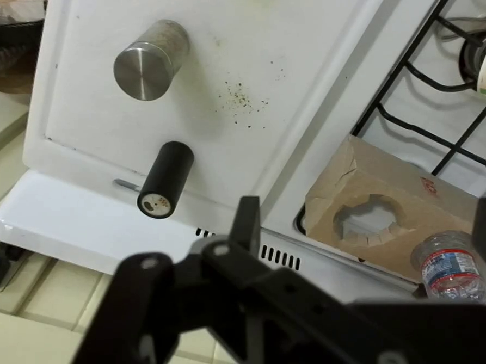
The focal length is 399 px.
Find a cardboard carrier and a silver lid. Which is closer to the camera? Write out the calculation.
Cardboard carrier: pixel (411, 206), depth ≈ 44.3 cm
Silver lid: pixel (141, 73), depth ≈ 32.1 cm
Depths: 32.1 < 44.3
Answer: silver lid
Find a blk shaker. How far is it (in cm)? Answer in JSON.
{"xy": [168, 173], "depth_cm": 41.9}
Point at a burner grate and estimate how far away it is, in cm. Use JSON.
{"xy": [455, 148], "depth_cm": 50.2}
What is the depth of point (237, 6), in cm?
38.4
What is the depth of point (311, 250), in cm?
62.3
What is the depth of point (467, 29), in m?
0.447
